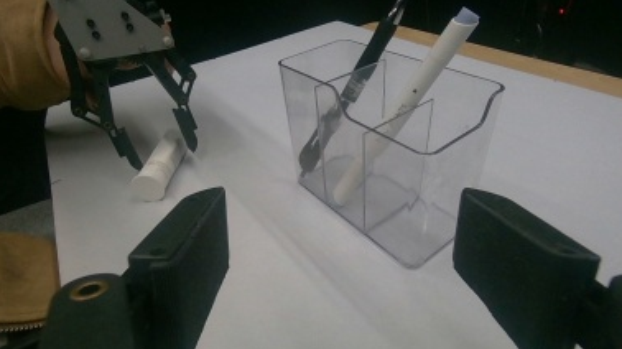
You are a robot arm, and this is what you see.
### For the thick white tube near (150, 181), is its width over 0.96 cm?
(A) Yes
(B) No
(A)

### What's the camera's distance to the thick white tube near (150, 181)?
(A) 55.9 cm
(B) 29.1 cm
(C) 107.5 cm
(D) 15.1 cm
(B)

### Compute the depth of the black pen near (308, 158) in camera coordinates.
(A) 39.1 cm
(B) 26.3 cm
(B)

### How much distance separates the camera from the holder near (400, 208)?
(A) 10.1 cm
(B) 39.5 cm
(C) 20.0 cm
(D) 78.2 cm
(C)

